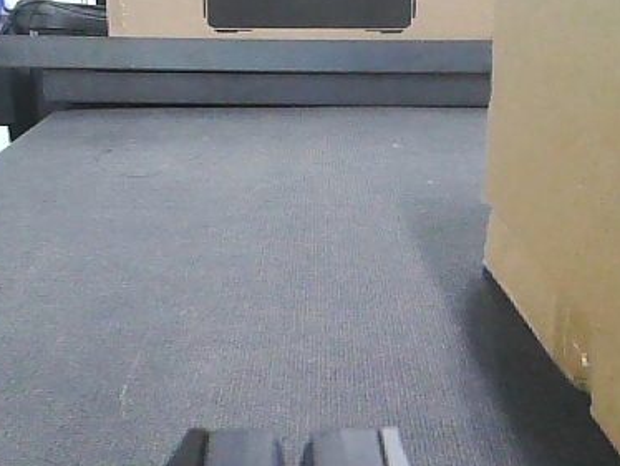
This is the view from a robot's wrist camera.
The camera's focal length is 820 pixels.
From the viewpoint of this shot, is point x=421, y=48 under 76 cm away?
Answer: nope
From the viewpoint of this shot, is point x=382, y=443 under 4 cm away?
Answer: nope
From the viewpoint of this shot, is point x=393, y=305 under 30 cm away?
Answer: nope
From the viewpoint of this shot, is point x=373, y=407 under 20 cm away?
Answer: nope
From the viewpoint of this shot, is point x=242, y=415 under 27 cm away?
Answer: nope
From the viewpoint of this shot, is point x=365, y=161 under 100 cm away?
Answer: yep
